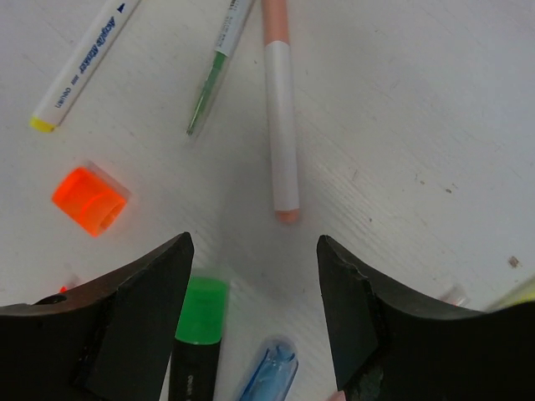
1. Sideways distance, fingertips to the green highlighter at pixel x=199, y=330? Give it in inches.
left by 1.2
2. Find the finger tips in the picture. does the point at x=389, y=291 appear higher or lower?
Lower
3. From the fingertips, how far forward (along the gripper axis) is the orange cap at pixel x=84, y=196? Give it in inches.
1.2
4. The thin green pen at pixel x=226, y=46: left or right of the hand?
left
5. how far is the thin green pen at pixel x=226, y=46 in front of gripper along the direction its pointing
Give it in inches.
3.3
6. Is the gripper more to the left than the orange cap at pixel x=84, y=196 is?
No
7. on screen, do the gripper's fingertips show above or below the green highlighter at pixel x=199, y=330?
Above
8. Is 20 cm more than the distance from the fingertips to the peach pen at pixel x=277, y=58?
Yes
